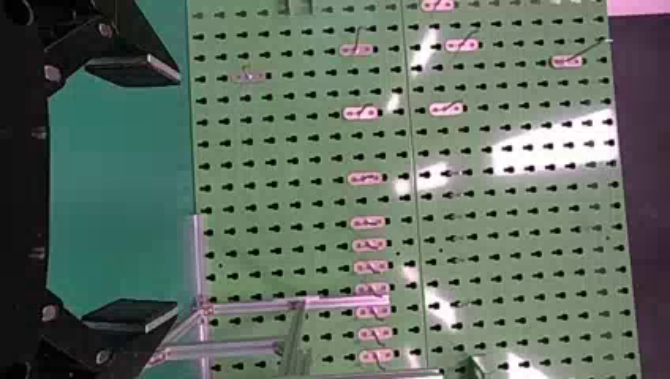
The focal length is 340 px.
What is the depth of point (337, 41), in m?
0.77
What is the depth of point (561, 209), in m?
0.78
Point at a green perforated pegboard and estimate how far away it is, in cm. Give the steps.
Pixel: (496, 199)
Edge pixels: (199, 189), (621, 189)
Size in pixels = 621 - 199 = 422 px
Actual size ≈ 97.1 cm
Depth = focal length × actual size / size in pixels = 340 × 97.1 / 422 = 78.2 cm
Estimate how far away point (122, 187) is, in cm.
47.9
